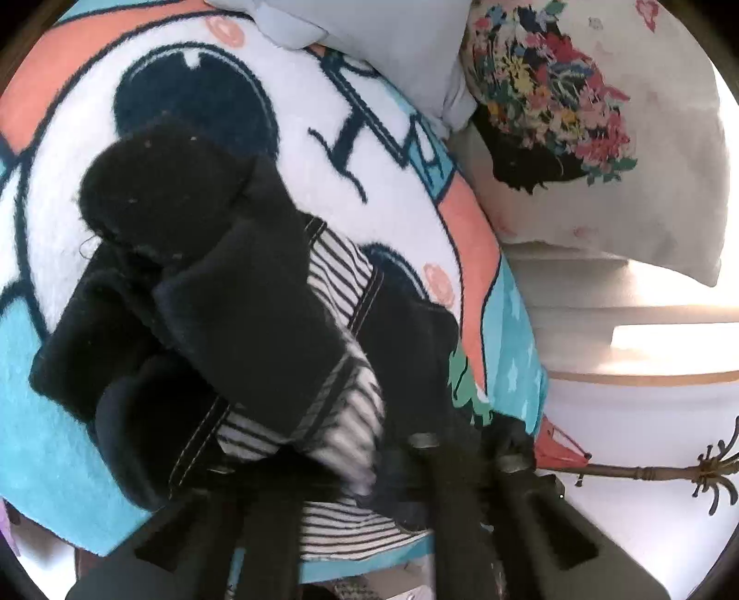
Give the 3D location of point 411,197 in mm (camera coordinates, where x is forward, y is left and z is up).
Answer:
(200, -32, 85)

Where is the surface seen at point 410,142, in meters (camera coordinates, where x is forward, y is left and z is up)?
(0.199, -0.034, 0.135)

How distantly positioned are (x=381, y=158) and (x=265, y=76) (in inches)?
3.86

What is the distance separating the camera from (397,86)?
18.1cm

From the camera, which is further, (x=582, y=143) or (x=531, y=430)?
(x=531, y=430)

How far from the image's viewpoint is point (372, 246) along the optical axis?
0.566ft

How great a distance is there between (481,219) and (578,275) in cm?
20.4

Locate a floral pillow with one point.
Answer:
[596,139]

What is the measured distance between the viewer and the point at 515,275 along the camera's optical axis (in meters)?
0.417

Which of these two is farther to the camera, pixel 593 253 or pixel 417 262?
pixel 593 253

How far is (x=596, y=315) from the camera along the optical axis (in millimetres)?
383

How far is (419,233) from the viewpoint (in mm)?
207

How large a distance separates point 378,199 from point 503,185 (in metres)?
0.147

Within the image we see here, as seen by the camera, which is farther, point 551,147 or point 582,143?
point 551,147

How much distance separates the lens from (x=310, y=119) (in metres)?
0.137

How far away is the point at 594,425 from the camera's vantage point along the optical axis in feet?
2.570

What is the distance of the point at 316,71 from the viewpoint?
0.448 ft

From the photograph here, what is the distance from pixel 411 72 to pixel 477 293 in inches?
8.65
